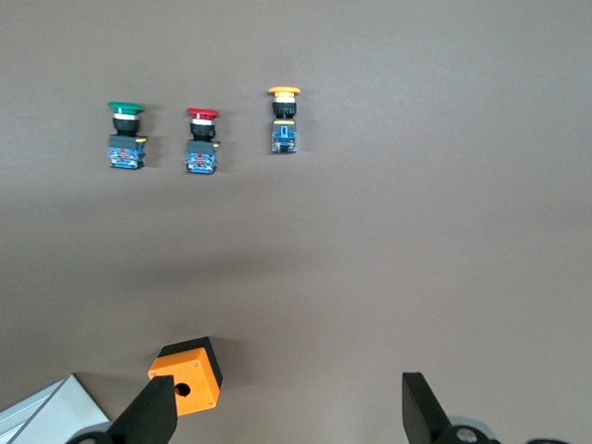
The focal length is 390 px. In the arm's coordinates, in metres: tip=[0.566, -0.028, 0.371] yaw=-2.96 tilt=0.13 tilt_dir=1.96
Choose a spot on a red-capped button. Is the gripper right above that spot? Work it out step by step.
Red-capped button: at (199, 113)
Spot straight below the gripper: (295, 216)
Error right in the image: about -0.112 m
Error up in the image: about 0.133 m
Image right, in the arm's axes = (cos(yaw), sin(yaw)) = (cos(-2.96), sin(-2.96)) = (-0.984, -0.181)
Image up, in the arm's axes = (-sin(yaw), cos(yaw)) = (0.181, -0.984)
Move = error right * image right + error up * image up = -0.112 * (-0.984, -0.181) + 0.133 * (0.181, -0.984) = (0.134, -0.111) m
New position = tip + move = (0.566, -0.028) + (0.134, -0.111) = (0.700, -0.139) m
Length of the move = sqrt(0.134^2 + (-0.111)^2) = 0.174 m
Lined up (within 0.02 m)? 0.174 >= 0.02, so no
